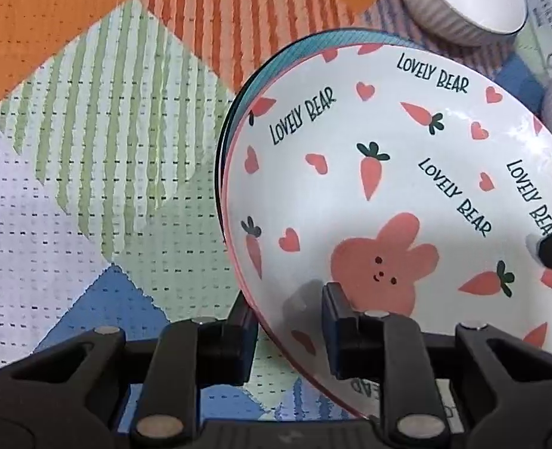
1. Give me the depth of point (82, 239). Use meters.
I'd estimate 0.226 meters.
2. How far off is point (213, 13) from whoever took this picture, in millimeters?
Looks like 274 millimeters.
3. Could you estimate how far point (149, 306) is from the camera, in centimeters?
Depth: 23.0 centimeters.
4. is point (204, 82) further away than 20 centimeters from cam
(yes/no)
Yes
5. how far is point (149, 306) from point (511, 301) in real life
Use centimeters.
18.3 centimeters or so.
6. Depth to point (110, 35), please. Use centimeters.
Roughly 25.1 centimeters from the viewpoint.
